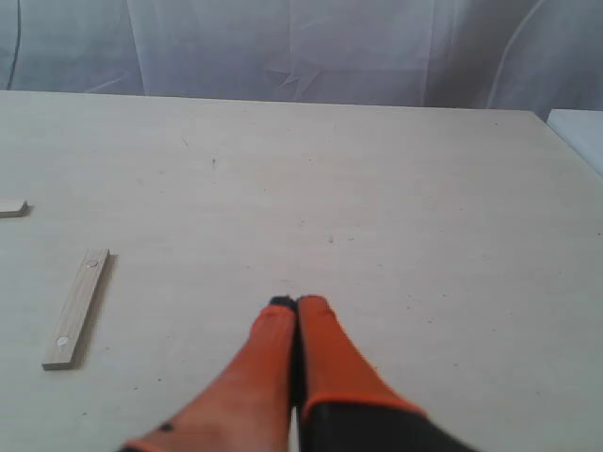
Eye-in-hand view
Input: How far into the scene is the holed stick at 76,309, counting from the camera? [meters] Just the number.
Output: 0.342
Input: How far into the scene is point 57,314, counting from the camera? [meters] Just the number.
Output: 0.338
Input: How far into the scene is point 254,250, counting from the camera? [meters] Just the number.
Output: 0.402
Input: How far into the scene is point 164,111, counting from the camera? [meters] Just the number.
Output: 0.629
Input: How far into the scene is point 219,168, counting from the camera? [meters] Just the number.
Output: 0.512
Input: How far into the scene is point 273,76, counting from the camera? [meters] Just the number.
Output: 0.762
